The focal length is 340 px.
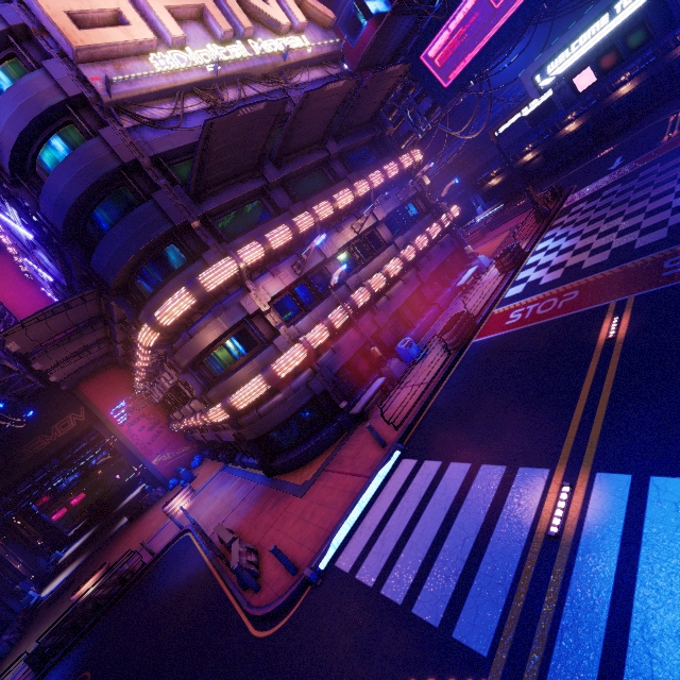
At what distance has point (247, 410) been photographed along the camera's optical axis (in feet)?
52.8

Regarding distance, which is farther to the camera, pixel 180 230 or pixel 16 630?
pixel 16 630

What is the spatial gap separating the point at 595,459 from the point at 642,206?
15028 mm

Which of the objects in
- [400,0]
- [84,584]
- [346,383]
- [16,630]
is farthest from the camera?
[16,630]

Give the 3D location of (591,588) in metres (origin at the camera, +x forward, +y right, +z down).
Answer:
(5.26, 3.89, 3.84)

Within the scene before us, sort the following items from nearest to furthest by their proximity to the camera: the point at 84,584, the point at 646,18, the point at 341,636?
the point at 341,636
the point at 646,18
the point at 84,584

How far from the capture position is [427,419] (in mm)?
12555

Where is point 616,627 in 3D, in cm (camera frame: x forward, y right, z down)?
(471, 384, 399)

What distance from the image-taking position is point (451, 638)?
19.6 feet

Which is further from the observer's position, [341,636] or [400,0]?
[400,0]

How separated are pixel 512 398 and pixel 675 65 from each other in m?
44.1

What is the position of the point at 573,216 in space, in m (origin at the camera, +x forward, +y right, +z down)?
(21.22, 14.55, -7.72)

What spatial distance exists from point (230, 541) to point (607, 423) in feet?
40.4

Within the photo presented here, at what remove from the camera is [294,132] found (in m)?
16.6

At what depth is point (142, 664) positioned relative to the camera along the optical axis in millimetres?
11469

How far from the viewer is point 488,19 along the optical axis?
20.5 meters

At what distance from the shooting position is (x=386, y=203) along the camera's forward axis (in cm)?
2141

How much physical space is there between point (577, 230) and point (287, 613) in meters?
21.9

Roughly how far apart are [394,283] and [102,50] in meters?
16.2

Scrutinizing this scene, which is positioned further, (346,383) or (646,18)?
(346,383)

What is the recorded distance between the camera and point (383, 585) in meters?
7.79

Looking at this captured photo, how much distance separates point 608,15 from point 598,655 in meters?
13.1

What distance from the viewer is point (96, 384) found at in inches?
1219
